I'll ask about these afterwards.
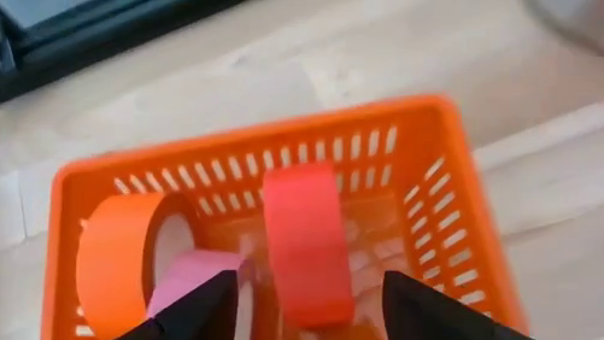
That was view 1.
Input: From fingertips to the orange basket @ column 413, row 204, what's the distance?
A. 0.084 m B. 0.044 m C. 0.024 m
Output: A
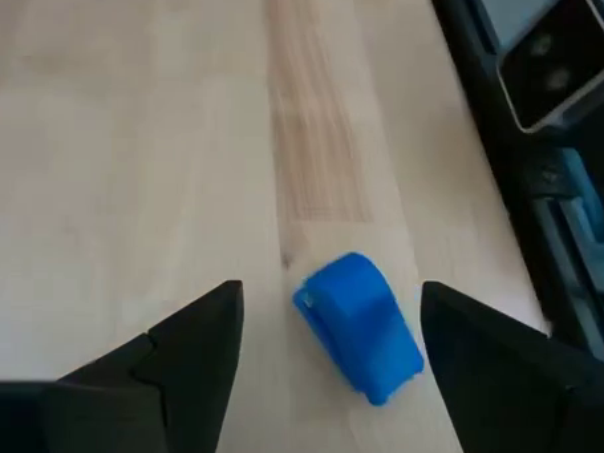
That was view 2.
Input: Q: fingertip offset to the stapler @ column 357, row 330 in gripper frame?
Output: right: 0.008 m, down: 0.013 m, forward: 0.005 m
